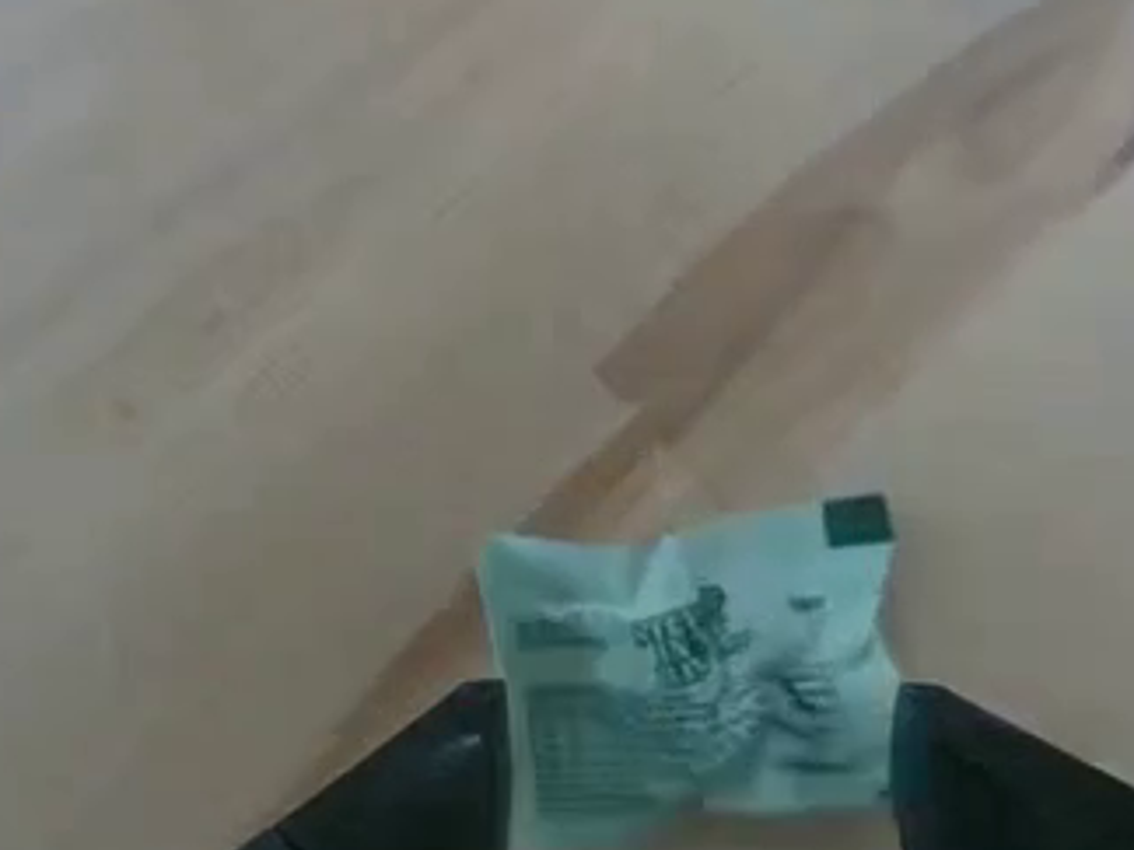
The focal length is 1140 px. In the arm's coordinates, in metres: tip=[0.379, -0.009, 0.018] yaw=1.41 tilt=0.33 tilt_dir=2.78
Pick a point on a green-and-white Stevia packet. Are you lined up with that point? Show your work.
Green-and-white Stevia packet: pixel (698, 666)
Where the gripper would land: (684, 706)
Gap right in the image ≈ 0.001 m
Gap up in the image ≈ 0.004 m
Image right, in the arm's axes = (cos(yaw), sin(yaw)) = (cos(1.41), sin(1.41)) = (0.160, 0.987)
Image up, in the arm's axes = (-sin(yaw), cos(yaw)) = (-0.987, 0.160)
Move = gap right * image right + gap up * image up = 0.001 * (0.160, 0.987) + 0.004 * (-0.987, 0.160) = (-0.004, 0.002) m
Target = tip + move = (0.379, -0.009) + (-0.004, 0.002) = (0.375, -0.007) m
Distance to move = sqrt((-0.004)^2 + 0.002^2) = 0.004 m
Lined up (within 0.02 m)? 0.004 < 0.02, so yes
